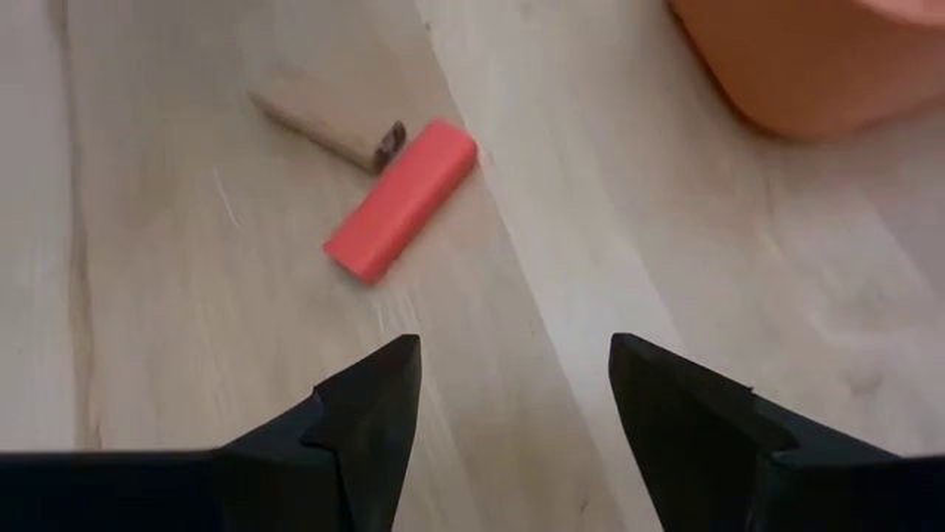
Is the red block @ (x=418, y=182) left or right of the robot hand?
A. left
B. right
A
Estimate how much forward motion is left before the fingertips draw level with the red block @ (x=418, y=182).
A. 34.4 cm
B. 18.7 cm
C. 10.2 cm
C
